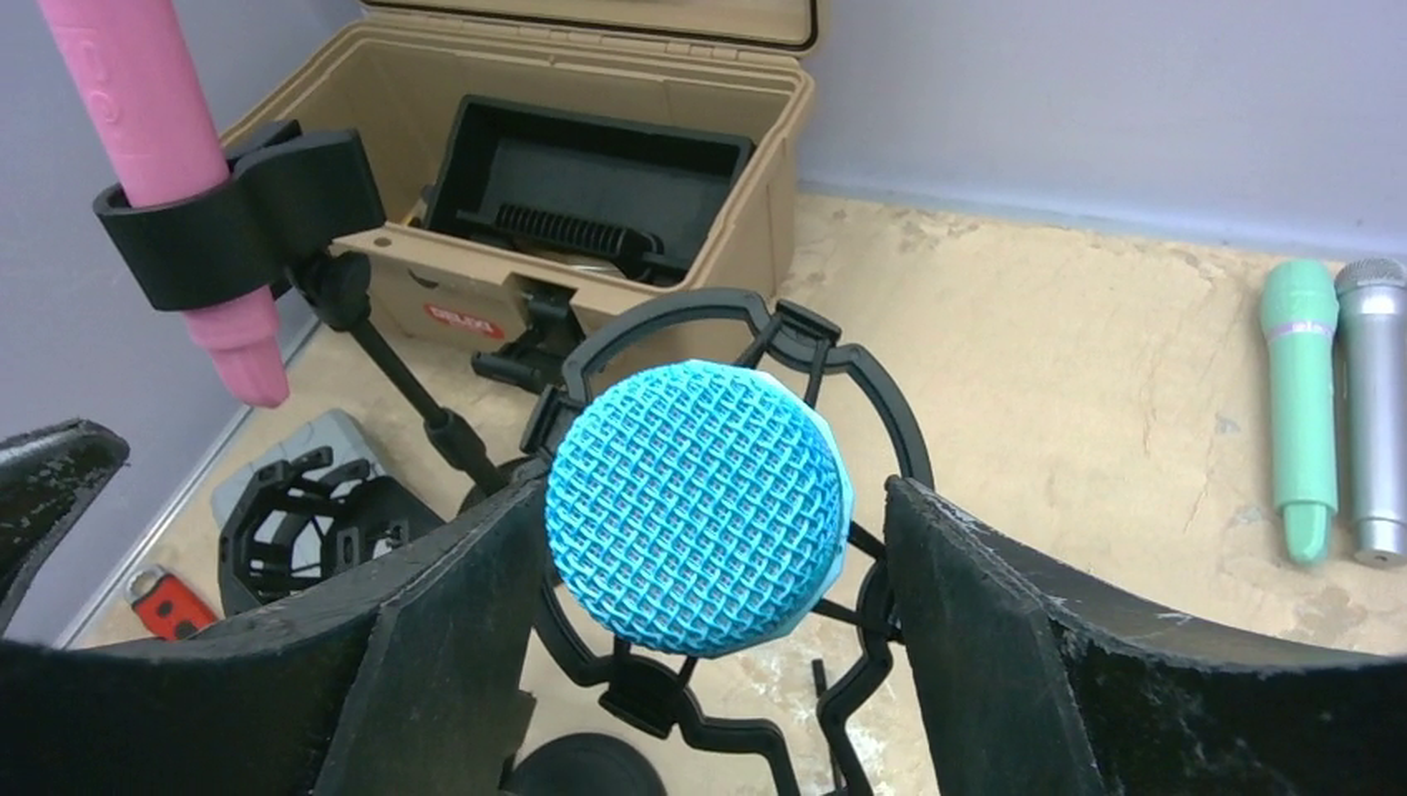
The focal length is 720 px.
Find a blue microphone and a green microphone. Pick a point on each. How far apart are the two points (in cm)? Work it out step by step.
Blue microphone: pixel (701, 496), depth ≈ 11.6 cm
Green microphone: pixel (1296, 302), depth ≈ 51.1 cm
Difference in the image plane ≈ 42.8 cm
Depth difference = 51.1 − 11.6 = 39.5 cm
Distance = √(difference in the image plane² + depth difference²) = √(42.8² + 39.5²) = 58.2 cm
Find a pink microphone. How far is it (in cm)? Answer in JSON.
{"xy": [120, 40], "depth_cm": 22.3}
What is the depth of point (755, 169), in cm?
47.5
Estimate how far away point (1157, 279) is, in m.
0.585
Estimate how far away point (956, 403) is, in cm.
54.8
